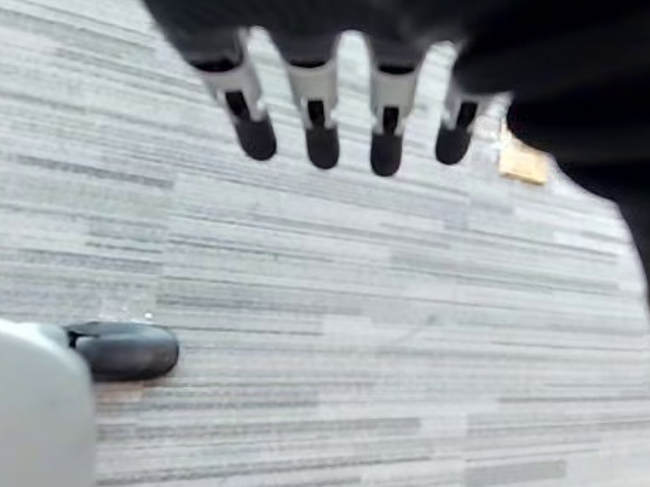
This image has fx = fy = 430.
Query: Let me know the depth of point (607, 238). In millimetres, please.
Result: about 861 millimetres
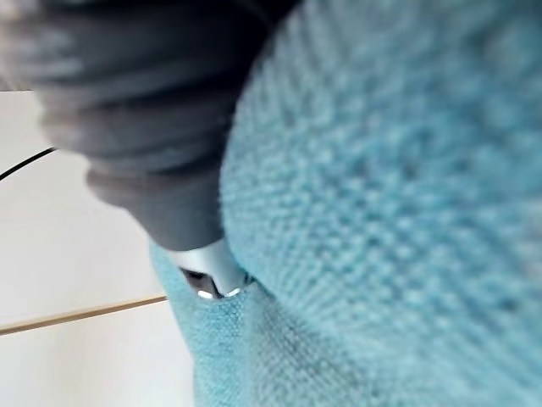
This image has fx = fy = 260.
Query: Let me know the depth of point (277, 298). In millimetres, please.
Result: about 86 millimetres
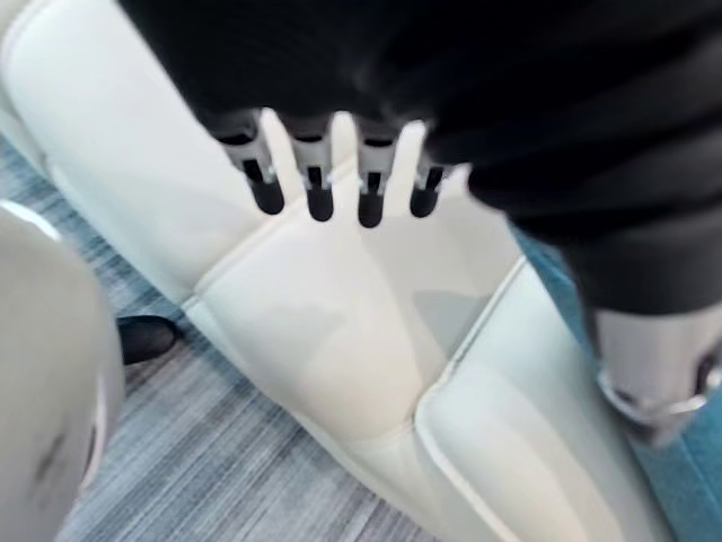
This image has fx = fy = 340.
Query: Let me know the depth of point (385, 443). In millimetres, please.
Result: about 273 millimetres
